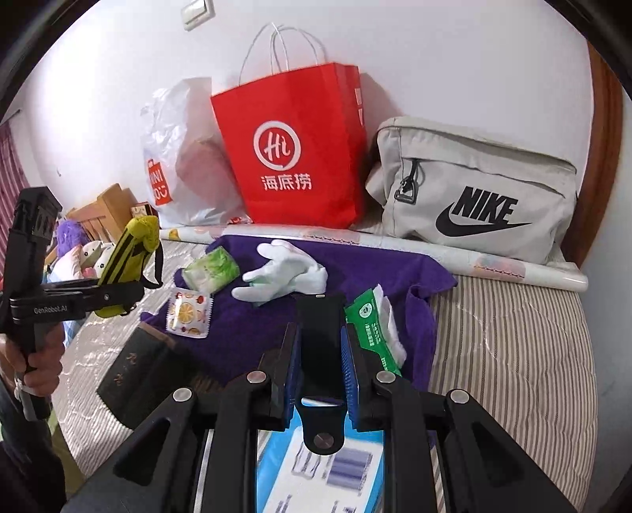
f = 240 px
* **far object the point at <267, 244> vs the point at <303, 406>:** the point at <267, 244>
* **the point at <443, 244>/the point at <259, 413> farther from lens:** the point at <443, 244>
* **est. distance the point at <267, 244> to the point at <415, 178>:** 22 cm
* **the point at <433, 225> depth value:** 31 cm
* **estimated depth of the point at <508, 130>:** 28 cm
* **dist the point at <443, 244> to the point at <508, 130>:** 26 cm
